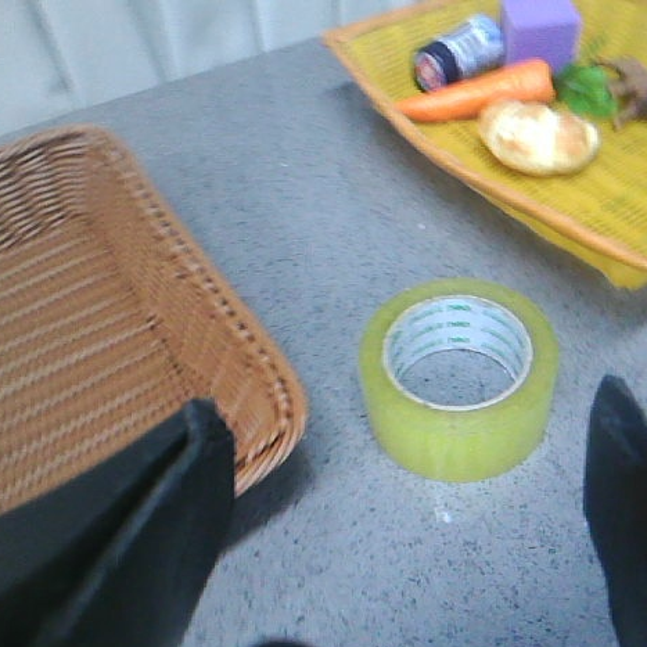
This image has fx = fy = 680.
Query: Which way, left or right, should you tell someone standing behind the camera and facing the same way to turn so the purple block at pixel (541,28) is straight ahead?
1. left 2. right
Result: 2. right
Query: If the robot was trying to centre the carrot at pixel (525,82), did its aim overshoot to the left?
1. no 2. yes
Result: 2. yes
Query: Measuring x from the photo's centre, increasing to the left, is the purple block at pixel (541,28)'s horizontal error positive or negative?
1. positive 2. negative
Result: 2. negative
